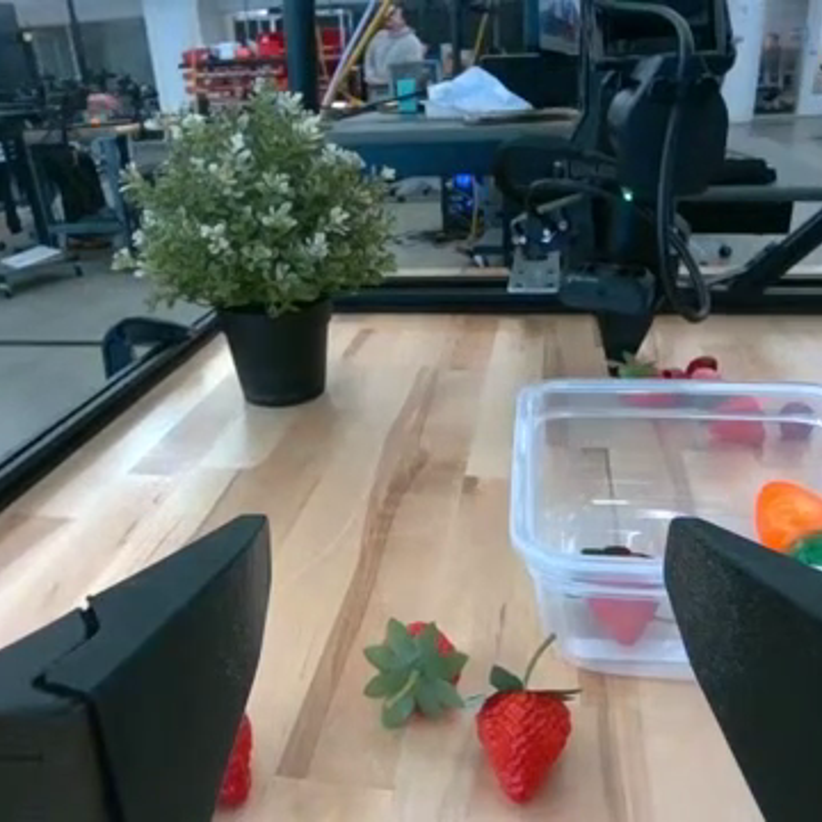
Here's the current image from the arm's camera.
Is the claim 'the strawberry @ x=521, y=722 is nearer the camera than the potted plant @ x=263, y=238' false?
No
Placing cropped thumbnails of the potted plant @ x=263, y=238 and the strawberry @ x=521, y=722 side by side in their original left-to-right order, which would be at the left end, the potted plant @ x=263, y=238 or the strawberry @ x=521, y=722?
The potted plant
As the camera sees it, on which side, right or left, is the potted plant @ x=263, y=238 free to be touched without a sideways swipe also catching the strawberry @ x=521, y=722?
Left
